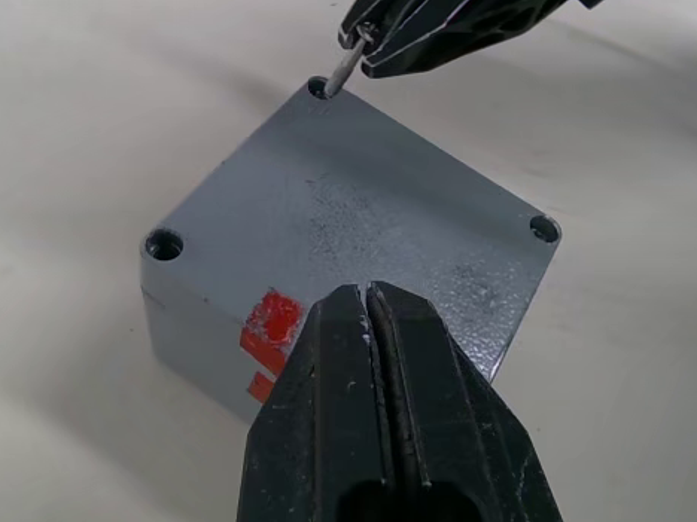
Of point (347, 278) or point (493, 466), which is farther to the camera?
point (347, 278)

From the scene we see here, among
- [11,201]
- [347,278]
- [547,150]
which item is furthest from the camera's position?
[547,150]

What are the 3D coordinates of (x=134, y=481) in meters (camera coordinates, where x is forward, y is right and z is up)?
(0.144, -0.054, -0.055)

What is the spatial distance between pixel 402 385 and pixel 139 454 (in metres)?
0.107

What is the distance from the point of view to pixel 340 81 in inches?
6.00

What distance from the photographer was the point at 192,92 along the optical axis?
0.219 m

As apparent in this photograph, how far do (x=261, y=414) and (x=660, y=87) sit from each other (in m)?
0.305

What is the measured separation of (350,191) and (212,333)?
0.046 meters

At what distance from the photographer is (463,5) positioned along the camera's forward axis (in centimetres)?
12.2

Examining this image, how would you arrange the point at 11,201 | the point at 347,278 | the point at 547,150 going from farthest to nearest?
the point at 547,150, the point at 11,201, the point at 347,278

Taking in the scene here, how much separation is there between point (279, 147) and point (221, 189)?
1.9 centimetres

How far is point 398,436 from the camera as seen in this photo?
0.063m

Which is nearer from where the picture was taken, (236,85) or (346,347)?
(346,347)

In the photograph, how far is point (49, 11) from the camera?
22.7 centimetres

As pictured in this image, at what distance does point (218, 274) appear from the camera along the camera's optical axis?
0.121 meters

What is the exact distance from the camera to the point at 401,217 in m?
0.140

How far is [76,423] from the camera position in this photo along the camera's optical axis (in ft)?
0.484

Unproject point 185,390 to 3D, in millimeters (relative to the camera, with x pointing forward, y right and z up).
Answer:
(159, -45, -36)

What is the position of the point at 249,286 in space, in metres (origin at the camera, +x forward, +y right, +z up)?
(0.121, -0.021, -0.005)

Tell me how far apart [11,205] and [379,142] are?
4.65 inches

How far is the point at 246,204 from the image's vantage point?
13.1 centimetres

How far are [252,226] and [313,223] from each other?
14 millimetres

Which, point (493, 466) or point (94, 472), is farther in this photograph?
point (94, 472)
